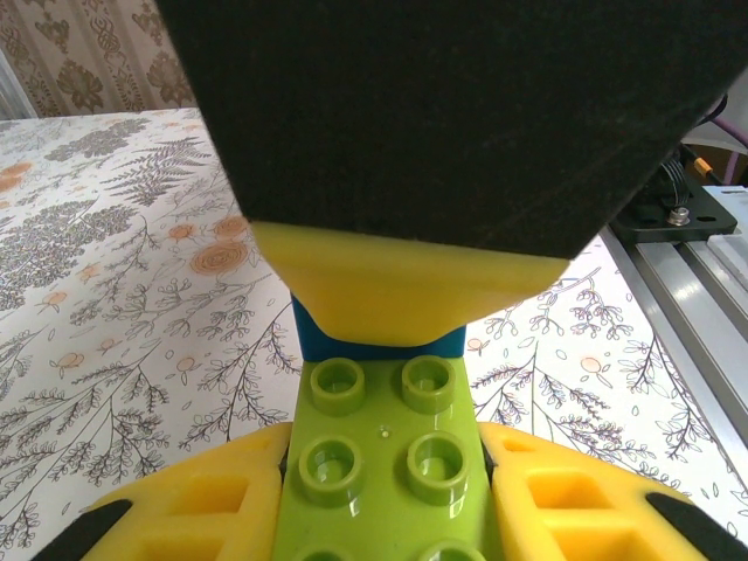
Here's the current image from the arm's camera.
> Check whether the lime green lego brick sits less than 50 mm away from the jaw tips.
yes
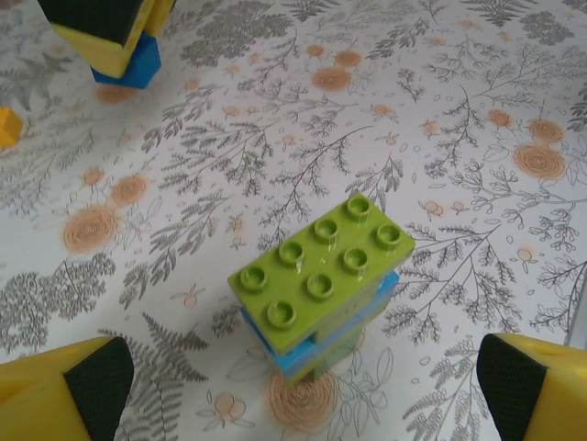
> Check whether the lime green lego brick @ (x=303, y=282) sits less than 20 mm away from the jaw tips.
no
